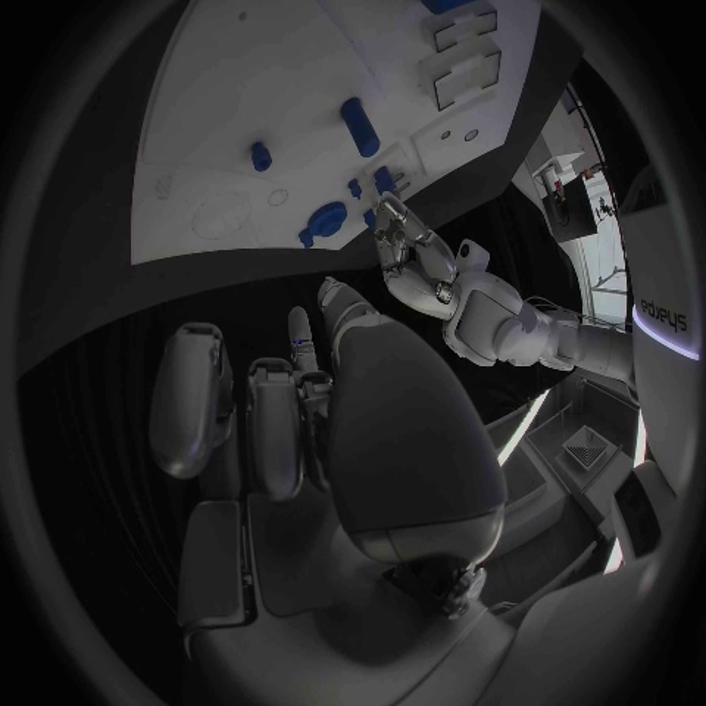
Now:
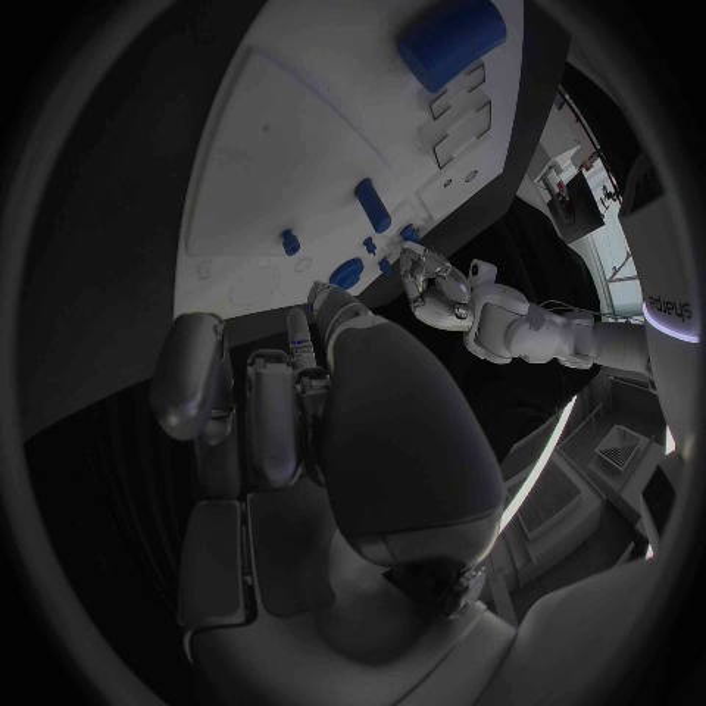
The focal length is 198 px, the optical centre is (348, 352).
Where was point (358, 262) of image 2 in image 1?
[340, 207]
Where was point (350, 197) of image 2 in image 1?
[336, 117]
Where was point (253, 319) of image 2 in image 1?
[221, 259]
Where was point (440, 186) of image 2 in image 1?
[437, 136]
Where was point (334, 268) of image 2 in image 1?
[314, 209]
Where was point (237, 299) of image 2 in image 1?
[202, 229]
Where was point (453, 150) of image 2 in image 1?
[455, 95]
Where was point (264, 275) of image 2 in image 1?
[232, 203]
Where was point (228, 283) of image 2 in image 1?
[191, 207]
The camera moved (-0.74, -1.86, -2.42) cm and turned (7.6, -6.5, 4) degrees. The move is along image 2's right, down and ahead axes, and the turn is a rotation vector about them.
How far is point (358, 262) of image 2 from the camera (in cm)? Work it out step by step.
Match in image 1: (340, 207)
Lens distortion: too large to triangulate
Estimated depth ≈ 29.8 cm
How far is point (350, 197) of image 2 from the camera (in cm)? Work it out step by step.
Match in image 1: (336, 117)
Lens distortion: too large to triangulate
Estimated depth ≈ 15.2 cm
